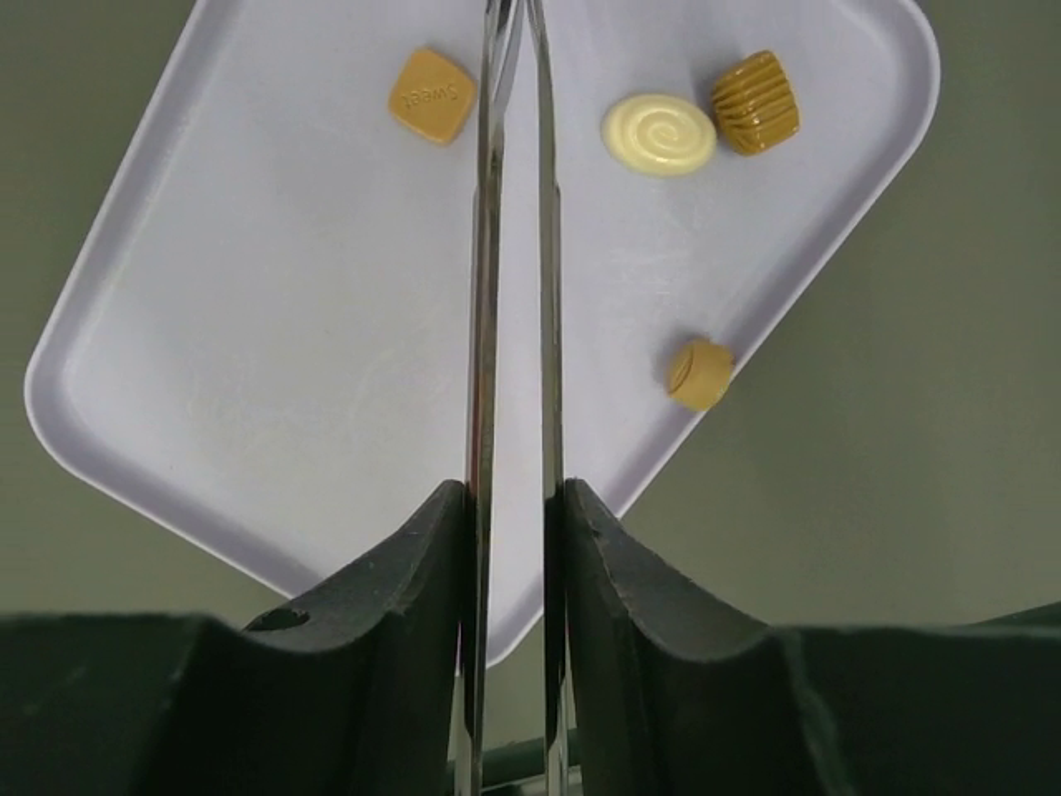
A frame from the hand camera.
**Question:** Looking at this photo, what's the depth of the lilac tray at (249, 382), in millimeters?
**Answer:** 255 mm.

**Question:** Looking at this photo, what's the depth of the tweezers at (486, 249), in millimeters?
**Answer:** 238 mm.

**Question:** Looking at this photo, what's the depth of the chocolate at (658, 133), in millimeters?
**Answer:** 215 mm.

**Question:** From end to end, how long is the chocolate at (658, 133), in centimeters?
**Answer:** 3.8 cm.

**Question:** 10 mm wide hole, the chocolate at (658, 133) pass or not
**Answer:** No.

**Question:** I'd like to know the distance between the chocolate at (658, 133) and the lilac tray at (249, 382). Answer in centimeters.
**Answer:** 17.8 cm.

